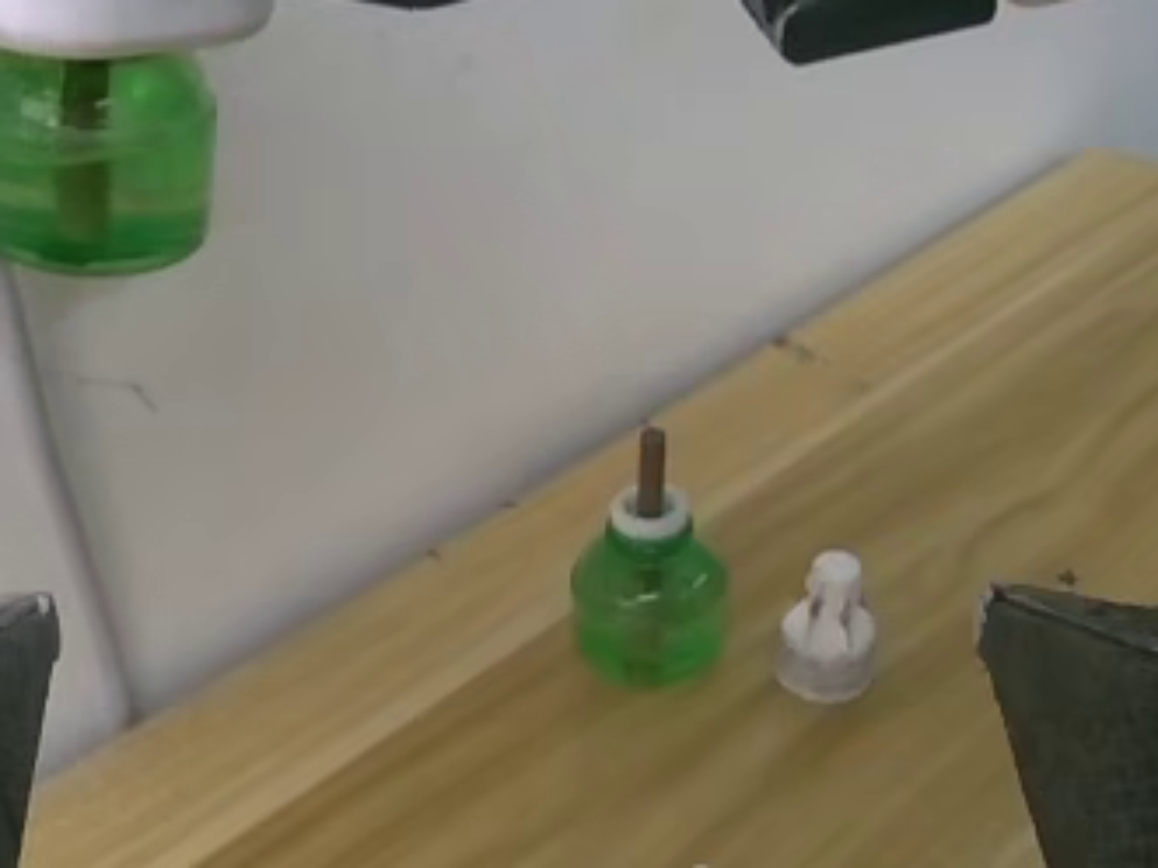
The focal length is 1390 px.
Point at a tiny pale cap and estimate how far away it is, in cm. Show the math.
Position in the image: (827, 642)
Endpoints: (827, 551), (827, 701)
Size in the image = 701 - 551 = 150 px
Actual size ≈ 4.1 cm
Depth = focal length × actual size / size in the image = 1390 × 4.1 / 150 = 38.0 cm
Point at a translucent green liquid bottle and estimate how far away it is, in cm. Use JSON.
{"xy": [85, 148], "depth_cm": 20.7}
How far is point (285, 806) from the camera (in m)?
0.369
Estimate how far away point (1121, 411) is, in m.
0.466
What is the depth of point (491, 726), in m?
0.383
